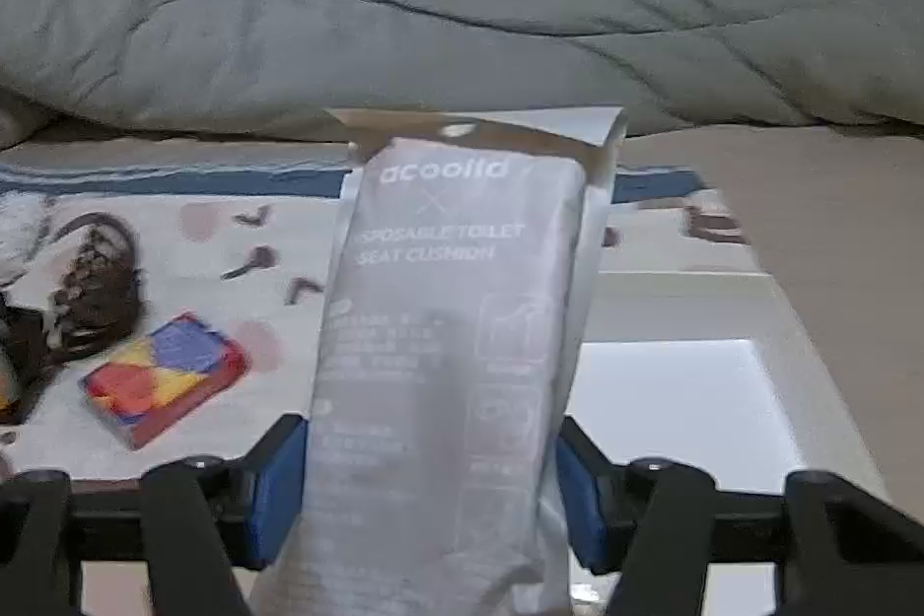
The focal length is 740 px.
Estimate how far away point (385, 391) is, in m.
0.132
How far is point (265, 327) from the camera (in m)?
0.467
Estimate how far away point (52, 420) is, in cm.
39.1
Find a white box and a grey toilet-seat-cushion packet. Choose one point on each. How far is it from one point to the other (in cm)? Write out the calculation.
White box: pixel (675, 384), depth ≈ 41.9 cm
Grey toilet-seat-cushion packet: pixel (453, 345), depth ≈ 13.2 cm
Difference in the image plane ≈ 15.5 cm
Depth difference = 41.9 − 13.2 = 28.7 cm
Distance = √(difference in the image plane² + depth difference²) = √(15.5² + 28.7²) = 32.6 cm
